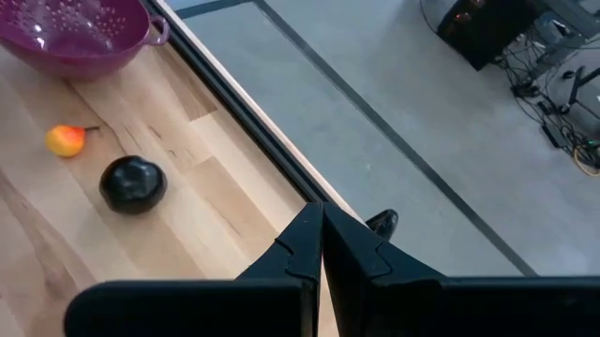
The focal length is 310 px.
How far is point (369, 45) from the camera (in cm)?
204.3
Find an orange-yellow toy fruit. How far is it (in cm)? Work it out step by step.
Pixel: (66, 137)
Edge pixels: (65, 125), (65, 156)
Span in the image = 156 − 125 = 31 px
True span ≈ 3.1 cm
Depth = focal length × true span / span in the image = 310 × 3.1 / 31 = 31.0 cm
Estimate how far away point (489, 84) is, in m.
2.243
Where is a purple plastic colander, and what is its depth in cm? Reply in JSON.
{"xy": [76, 37], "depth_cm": 35.3}
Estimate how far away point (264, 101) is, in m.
1.551
